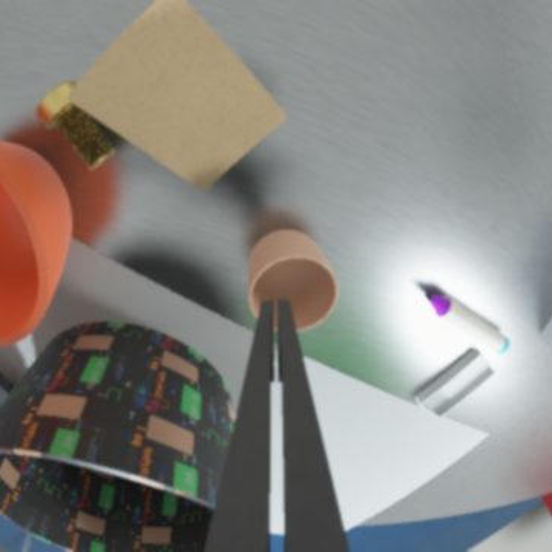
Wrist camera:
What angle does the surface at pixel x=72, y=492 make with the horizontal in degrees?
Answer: About 85 degrees
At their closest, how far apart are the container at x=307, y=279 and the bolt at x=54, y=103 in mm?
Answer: About 87 mm
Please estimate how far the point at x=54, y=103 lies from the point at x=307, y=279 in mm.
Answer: About 158 mm
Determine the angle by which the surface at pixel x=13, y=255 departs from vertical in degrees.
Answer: About 90 degrees
